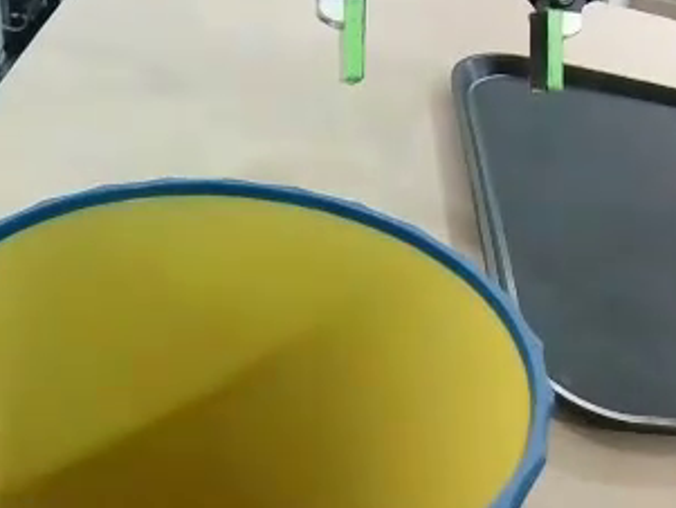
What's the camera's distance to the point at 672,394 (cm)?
36.4

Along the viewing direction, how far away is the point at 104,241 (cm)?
11.9

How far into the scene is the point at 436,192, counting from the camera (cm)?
46.7

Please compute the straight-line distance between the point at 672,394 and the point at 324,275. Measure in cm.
29.5

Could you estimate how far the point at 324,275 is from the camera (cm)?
12.6

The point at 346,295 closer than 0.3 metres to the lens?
Yes

